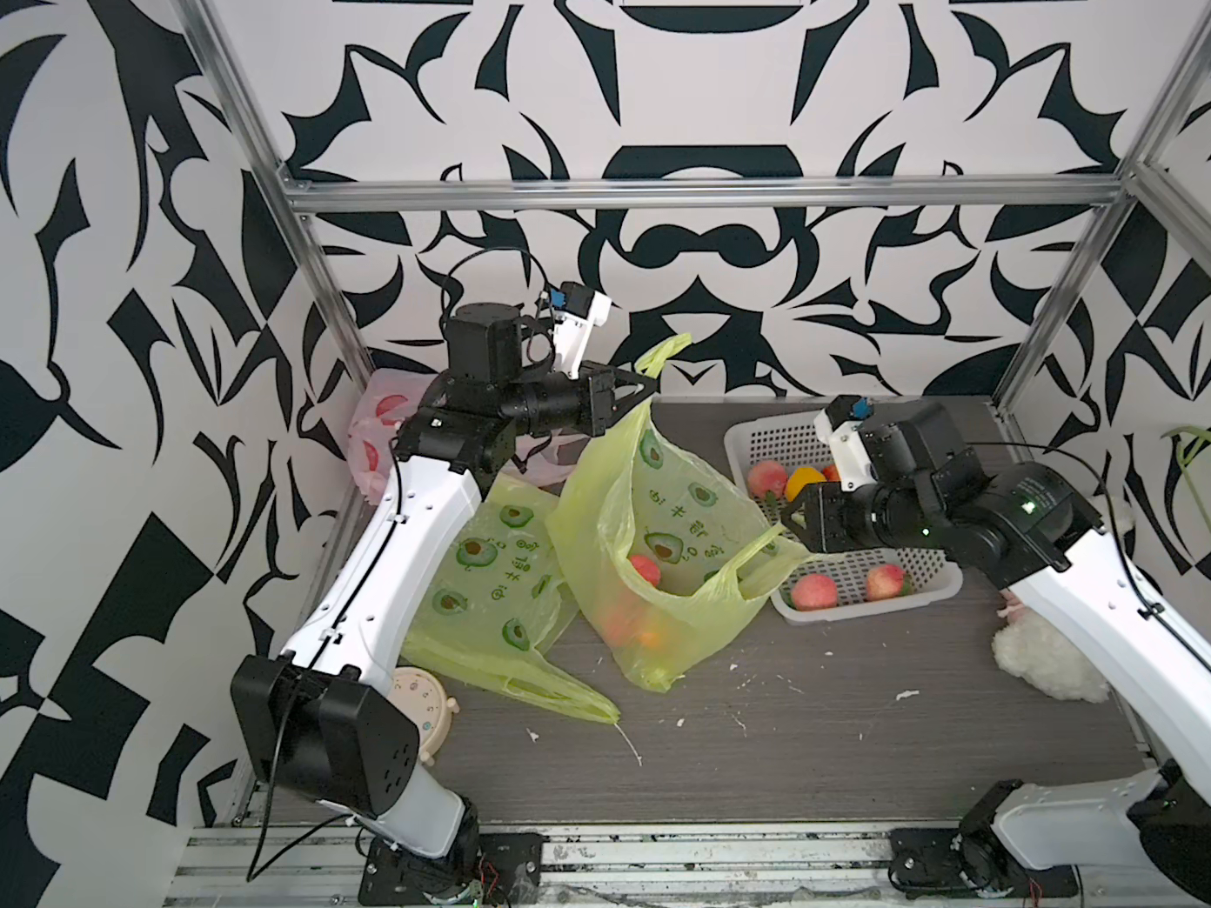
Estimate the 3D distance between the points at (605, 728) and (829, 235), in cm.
78.9
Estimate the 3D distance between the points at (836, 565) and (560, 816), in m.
0.52
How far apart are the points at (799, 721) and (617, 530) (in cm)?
37.1
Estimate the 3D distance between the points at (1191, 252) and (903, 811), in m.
0.77
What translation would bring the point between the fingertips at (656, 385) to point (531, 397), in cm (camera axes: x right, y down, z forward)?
-11.7, 2.3, -9.3
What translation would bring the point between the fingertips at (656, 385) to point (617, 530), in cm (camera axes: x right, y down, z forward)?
-4.4, 16.1, 2.2
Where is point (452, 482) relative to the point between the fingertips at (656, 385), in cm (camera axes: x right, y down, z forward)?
-15.7, 10.1, -20.3
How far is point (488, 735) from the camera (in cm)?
85.0
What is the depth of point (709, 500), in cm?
77.1
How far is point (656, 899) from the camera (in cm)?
73.8
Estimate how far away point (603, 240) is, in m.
1.02
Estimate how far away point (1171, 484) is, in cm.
87.5
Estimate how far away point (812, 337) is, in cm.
117.2
